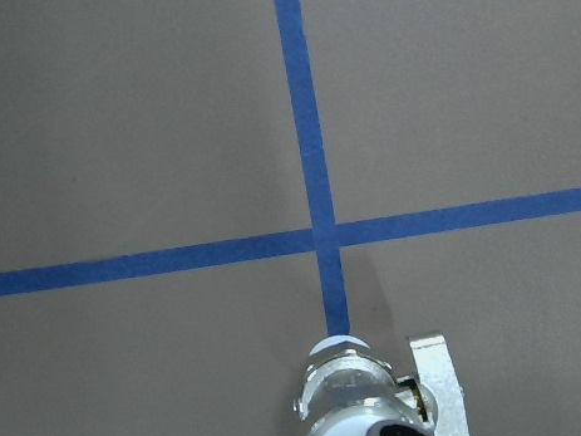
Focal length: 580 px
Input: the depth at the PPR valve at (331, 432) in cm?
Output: approx. 17.9cm
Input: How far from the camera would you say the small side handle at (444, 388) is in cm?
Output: approx. 22.5cm
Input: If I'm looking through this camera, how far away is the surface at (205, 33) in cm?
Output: approx. 24.2cm
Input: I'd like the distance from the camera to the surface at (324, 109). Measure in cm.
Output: approx. 24.5cm
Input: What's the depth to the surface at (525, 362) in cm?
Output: approx. 25.7cm
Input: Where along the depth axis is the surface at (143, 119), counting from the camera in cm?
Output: approx. 24.7cm
